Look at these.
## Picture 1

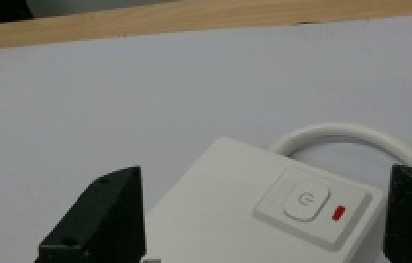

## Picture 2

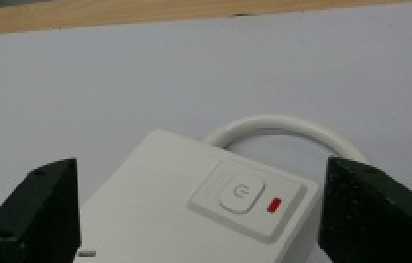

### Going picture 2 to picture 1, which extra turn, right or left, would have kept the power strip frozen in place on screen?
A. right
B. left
A

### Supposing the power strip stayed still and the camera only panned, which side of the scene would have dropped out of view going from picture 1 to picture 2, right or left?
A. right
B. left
B

